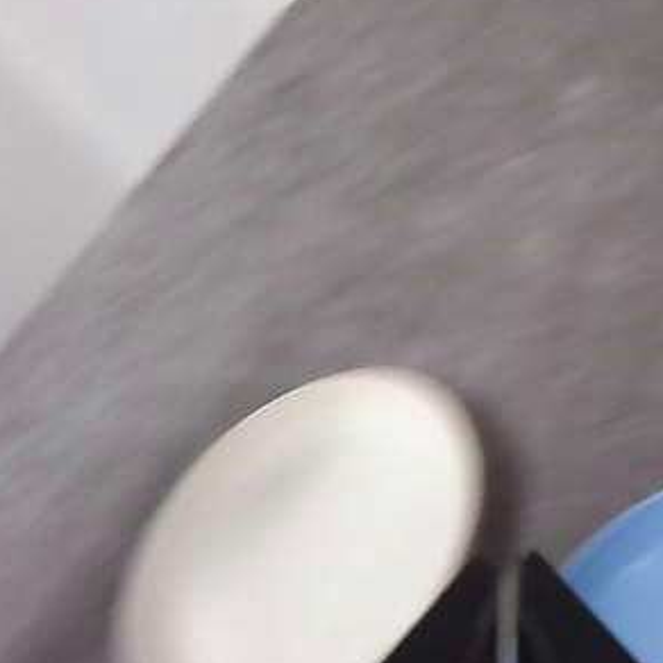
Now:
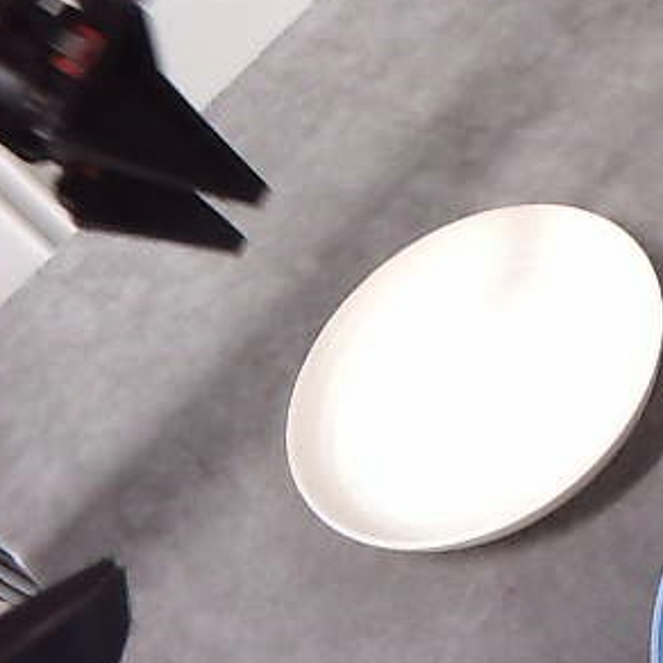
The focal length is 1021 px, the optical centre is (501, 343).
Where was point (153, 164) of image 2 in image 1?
moved
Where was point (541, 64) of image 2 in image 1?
[333, 244]
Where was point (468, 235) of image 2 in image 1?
[283, 414]
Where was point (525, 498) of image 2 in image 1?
[369, 661]
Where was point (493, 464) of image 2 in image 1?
[335, 633]
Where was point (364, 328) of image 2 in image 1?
[192, 523]
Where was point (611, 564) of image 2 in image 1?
out of view
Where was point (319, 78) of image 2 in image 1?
[122, 287]
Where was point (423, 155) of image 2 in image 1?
[233, 345]
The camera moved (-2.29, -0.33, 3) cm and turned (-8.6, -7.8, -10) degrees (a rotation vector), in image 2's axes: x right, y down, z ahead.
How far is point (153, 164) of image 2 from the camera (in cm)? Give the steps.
Match in image 1: it moved, so can't triangulate
Depth by eye ~ 38.8 cm
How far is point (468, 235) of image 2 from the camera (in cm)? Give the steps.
Match in image 1: (283, 414)
Lens distortion: small
Without the rotation = (283, 414) rotated by (8.6, 7.8, 10) degrees = (429, 235)
Shift in x = 429 - 468 = -39 px
Pixels from centre = 429 - 501 = -72 px
Depth = (focal length * move right - pixels from centre * move ahead) / shift = (1021 * (-2.29) - (-72) * 3) / (-39) = (-2338.09 - (-216)) / (-39) = -2122.09 / (-39) = 54.4 cm
